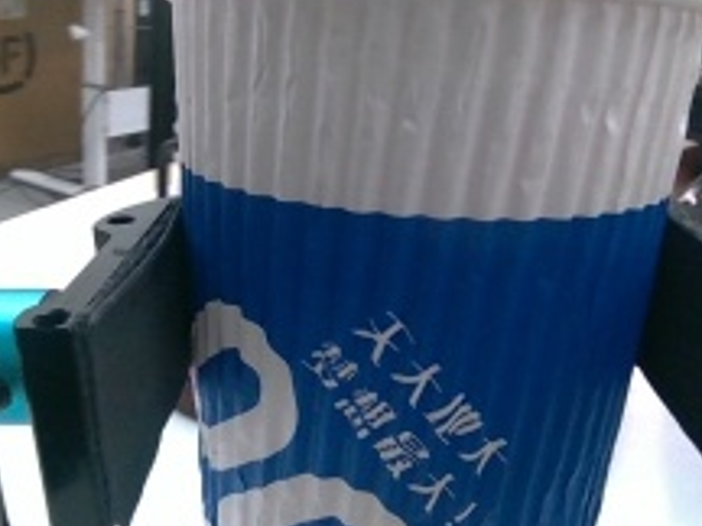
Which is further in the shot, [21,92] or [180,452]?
[21,92]

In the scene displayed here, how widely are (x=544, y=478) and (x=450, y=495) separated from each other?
0.041 feet

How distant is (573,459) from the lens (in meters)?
0.085

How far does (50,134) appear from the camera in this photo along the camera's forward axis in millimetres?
2523

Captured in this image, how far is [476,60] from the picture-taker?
61 millimetres

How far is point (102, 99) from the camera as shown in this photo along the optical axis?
83.87 inches

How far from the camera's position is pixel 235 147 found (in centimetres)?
7.3

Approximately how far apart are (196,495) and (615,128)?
10.15 inches

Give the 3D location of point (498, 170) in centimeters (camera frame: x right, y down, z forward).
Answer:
(1.4, -0.9, 6.5)

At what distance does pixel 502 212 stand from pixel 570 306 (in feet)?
0.048

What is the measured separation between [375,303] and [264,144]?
19 mm

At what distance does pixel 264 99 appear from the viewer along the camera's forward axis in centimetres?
6.9

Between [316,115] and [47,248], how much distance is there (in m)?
0.476

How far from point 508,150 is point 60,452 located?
0.053m

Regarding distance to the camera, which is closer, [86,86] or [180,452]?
[180,452]

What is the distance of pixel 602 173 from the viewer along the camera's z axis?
0.228ft

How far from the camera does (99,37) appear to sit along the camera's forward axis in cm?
207.0

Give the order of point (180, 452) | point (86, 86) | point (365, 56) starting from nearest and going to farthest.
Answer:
point (365, 56) → point (180, 452) → point (86, 86)

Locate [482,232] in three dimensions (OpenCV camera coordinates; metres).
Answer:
(0.013, -0.003, 0.067)

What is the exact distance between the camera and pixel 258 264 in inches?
2.97

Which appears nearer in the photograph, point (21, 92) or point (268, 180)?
point (268, 180)

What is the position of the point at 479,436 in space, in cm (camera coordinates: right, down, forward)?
(1.4, 1.8, 7.6)

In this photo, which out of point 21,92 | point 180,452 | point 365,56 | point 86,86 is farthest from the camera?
point 21,92
